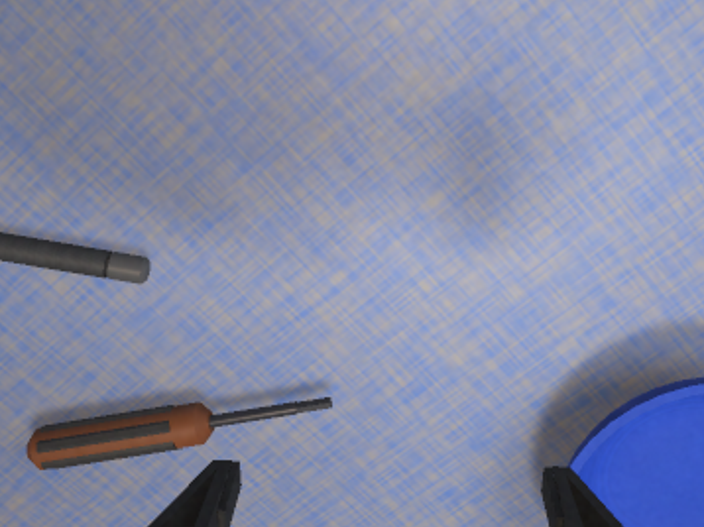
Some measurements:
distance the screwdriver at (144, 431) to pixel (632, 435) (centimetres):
14
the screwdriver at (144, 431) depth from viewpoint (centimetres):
23
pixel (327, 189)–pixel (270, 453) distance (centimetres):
9
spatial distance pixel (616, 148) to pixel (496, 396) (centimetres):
8
